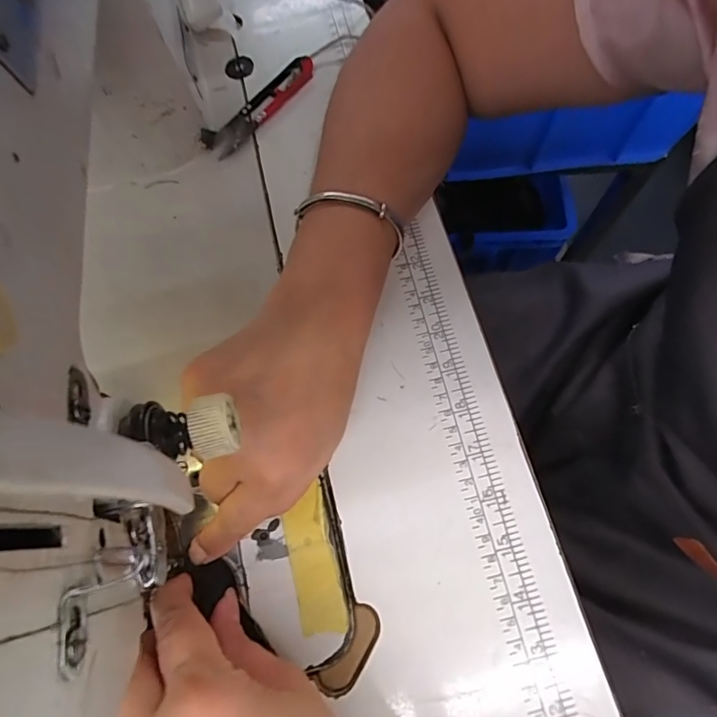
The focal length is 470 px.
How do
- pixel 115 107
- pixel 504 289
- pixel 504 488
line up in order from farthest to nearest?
pixel 504 289
pixel 115 107
pixel 504 488

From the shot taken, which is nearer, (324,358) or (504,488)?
(324,358)

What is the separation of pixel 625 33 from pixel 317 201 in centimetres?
16.8

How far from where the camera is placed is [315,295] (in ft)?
0.750

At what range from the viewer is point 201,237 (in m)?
0.321

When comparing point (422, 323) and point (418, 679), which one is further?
point (422, 323)

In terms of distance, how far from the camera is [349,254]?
23.7 centimetres

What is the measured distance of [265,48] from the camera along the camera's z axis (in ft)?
1.312

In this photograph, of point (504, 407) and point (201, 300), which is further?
point (201, 300)

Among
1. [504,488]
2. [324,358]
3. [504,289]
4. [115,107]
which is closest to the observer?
[324,358]

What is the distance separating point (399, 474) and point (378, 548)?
0.134ft

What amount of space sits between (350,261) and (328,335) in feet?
0.131

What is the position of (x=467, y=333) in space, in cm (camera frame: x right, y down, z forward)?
(6.7, -1.5, 29.0)

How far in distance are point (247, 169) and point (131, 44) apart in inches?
3.90

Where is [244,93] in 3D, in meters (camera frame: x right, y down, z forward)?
(-0.092, -0.213, 0.378)

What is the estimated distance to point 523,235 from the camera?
0.779 meters

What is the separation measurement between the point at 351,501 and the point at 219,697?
0.111 metres

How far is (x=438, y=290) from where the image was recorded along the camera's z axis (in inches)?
11.87

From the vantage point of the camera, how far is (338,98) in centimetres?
28.6

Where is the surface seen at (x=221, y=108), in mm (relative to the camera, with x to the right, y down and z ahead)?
(-106, -193, 363)

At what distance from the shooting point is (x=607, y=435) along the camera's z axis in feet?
1.254

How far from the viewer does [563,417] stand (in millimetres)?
430

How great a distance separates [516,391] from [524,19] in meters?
0.299
